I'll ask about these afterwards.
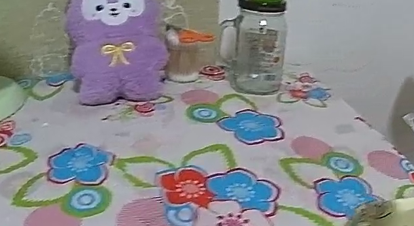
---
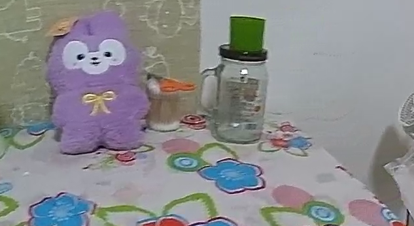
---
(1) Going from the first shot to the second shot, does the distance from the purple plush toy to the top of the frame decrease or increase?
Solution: increase
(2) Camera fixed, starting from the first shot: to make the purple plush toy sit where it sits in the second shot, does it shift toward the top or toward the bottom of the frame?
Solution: toward the bottom
